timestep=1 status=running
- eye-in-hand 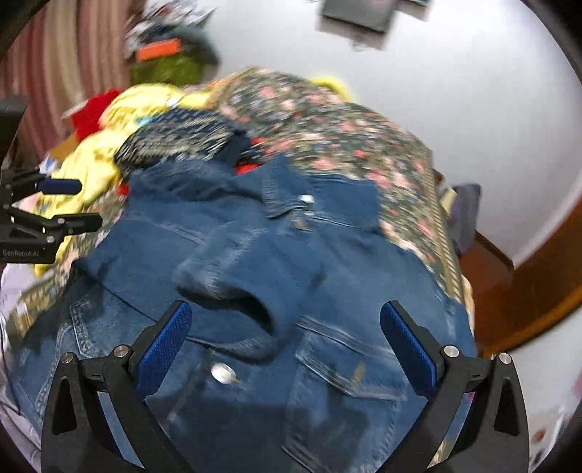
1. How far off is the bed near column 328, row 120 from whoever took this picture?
576 mm
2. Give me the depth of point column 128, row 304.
168 mm
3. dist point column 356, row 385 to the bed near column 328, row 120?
633 mm
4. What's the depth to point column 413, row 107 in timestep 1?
1005 mm
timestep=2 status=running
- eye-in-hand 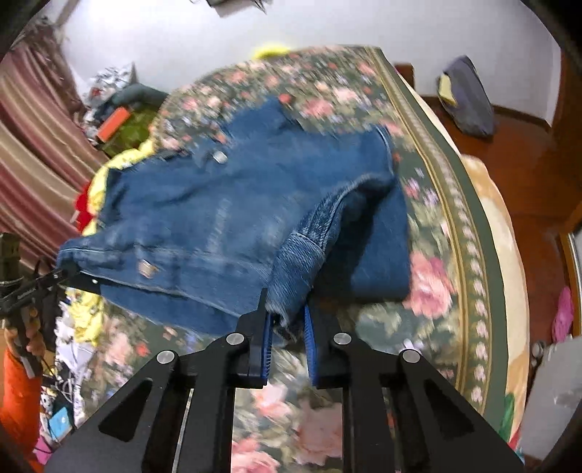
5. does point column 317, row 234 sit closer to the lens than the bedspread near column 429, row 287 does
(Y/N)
Y
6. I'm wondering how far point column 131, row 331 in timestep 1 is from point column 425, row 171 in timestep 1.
785 mm
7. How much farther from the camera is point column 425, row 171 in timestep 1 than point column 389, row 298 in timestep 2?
421 mm
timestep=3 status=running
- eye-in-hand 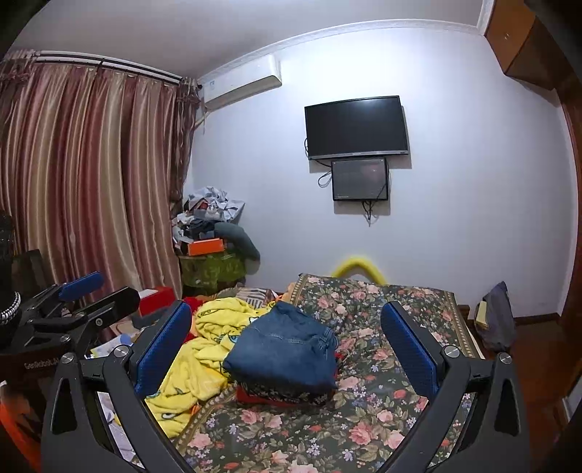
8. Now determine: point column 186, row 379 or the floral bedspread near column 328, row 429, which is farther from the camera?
Point column 186, row 379
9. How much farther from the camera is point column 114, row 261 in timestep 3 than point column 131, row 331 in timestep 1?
1211 mm
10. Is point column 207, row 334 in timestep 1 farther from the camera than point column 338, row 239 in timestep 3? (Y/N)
N
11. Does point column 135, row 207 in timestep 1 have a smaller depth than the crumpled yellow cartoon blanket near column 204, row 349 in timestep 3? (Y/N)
Y
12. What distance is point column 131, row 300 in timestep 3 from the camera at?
122 mm
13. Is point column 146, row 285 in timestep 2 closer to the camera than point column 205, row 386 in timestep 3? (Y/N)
Y
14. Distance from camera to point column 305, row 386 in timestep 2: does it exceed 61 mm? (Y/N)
Y
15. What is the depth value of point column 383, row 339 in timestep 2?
150 mm
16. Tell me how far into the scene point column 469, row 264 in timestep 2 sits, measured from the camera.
146 mm
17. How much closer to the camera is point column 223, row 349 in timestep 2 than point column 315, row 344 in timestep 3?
385 mm
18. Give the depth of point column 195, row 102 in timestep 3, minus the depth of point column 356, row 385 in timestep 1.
1766 mm
